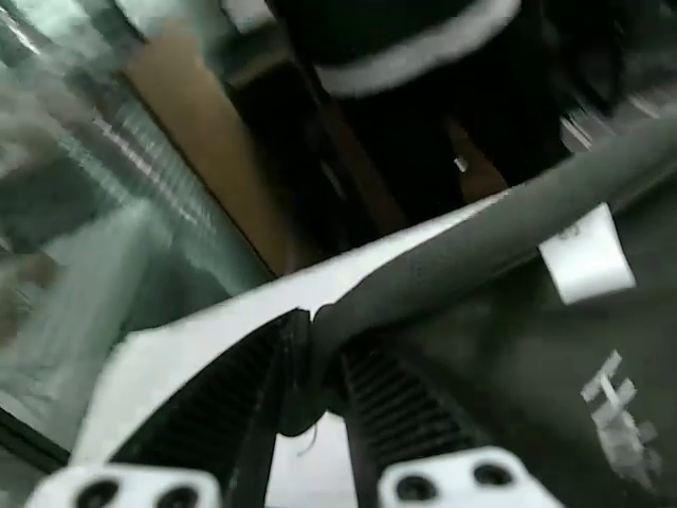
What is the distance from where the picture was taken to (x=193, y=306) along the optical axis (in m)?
1.128

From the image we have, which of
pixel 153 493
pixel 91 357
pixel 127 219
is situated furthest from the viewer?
pixel 127 219

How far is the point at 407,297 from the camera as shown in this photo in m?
0.118

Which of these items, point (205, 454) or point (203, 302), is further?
point (203, 302)

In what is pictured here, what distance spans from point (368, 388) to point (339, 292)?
1.657ft

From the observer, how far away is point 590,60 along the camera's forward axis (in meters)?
1.856

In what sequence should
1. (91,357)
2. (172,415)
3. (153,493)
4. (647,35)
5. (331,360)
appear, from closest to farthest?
(153,493)
(172,415)
(331,360)
(91,357)
(647,35)

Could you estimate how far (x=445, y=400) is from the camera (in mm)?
94

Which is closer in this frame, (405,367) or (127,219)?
(405,367)

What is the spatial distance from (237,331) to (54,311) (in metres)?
0.390

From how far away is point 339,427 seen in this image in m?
0.463

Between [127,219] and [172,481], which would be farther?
[127,219]

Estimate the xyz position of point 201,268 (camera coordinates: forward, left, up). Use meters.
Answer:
(1.212, 0.345, -0.038)

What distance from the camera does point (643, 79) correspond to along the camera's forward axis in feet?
5.797

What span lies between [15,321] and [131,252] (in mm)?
293

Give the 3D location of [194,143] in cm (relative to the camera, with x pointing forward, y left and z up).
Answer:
(125.3, 37.5, 28.7)

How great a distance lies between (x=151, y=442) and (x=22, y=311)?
82.5cm

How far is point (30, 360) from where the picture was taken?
2.348ft

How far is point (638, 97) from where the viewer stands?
1743 millimetres

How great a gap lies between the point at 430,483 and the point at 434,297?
0.052 metres

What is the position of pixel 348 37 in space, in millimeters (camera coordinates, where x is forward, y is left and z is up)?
(795, -18, 358)

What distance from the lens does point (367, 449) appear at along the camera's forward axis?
8.4cm
